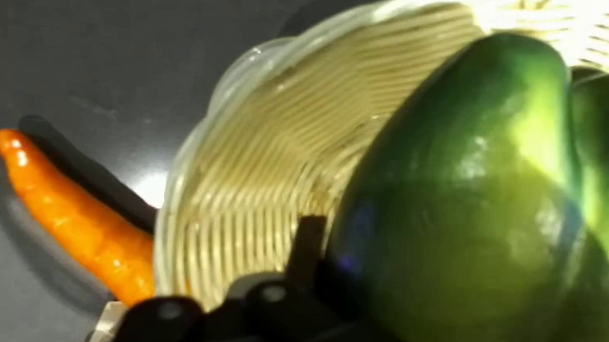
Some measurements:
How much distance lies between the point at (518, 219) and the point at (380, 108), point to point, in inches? The segment joining the point at (518, 219) and the point at (380, 108) has a length of 4.2 inches.
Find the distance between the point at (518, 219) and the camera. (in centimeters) The distance from the camera to the point at (518, 219) is 10.9 centimeters.
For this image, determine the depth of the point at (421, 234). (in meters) From the lens, the point at (421, 234) is about 0.114 meters away.
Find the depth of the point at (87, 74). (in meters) The range from the camera to the point at (87, 74) is 0.272 meters.
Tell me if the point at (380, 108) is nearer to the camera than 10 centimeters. No
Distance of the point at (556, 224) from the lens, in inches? In this image, the depth of the point at (556, 224) is roughly 4.3 inches.
